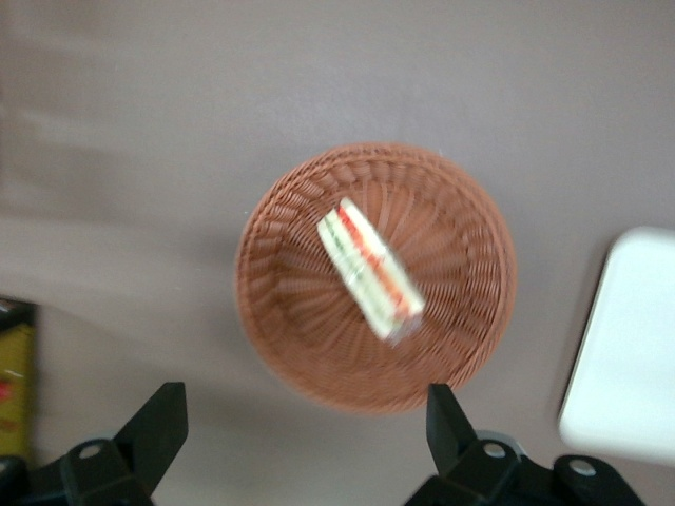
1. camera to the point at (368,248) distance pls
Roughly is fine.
About 39 centimeters.
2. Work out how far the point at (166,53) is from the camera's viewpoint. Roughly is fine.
About 44 centimeters.
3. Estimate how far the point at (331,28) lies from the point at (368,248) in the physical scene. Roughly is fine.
Close to 24 centimeters.
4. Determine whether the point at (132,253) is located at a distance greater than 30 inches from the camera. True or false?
false
